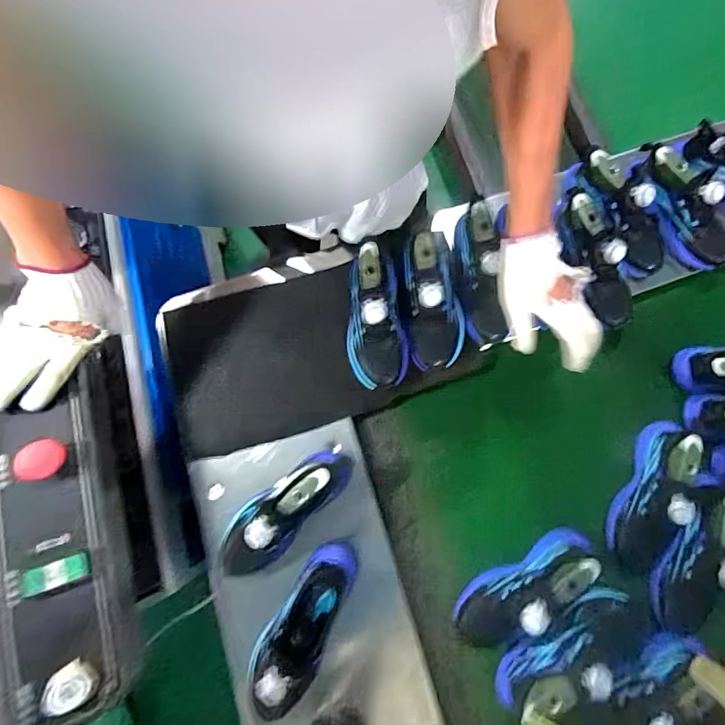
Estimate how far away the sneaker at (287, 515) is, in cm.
60.1
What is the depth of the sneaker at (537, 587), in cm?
60.5
